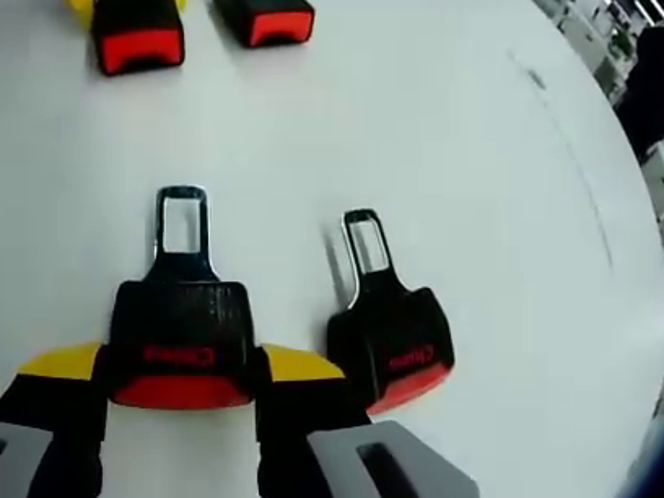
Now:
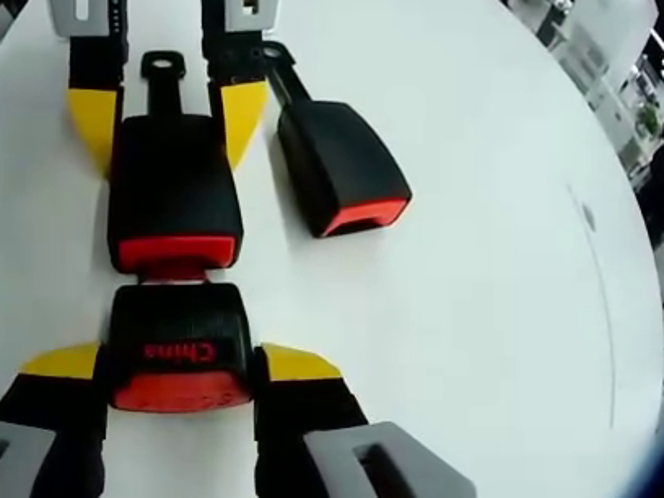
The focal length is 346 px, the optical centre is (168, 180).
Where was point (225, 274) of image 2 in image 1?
[181, 75]
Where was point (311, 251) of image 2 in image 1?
[247, 60]
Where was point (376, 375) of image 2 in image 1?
[322, 139]
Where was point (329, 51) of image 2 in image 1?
out of view
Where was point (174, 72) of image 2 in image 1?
out of view
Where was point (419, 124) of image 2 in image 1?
out of view
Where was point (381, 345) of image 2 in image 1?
[320, 119]
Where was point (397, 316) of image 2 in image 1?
[331, 101]
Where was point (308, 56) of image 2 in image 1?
out of view
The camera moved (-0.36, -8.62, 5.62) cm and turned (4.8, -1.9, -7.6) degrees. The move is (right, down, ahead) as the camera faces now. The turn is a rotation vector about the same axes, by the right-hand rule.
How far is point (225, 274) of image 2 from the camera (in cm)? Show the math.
In image 1: (181, 75)
Lens distortion: small
Without the rotation = (181, 75) rotated by (-4.8, 1.9, 7.6) degrees = (204, 109)
Shift in y = 109 − 274 = -165 px
Pixels from centre = 109 − 180 = -71 px
Depth = (focal length × move down − pixels from centre × move ahead) ÷ shift = (346 × (-8.62) − (-71) × 5.62) ÷ (-165) = (-2982.52 − (-399.02)) ÷ (-165) = -2583.5 ÷ (-165) = 15.7 cm
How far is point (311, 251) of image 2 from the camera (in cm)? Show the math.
In image 1: (247, 60)
Lens distortion: too large to triangulate
Depth by eye ≈ 15.6 cm
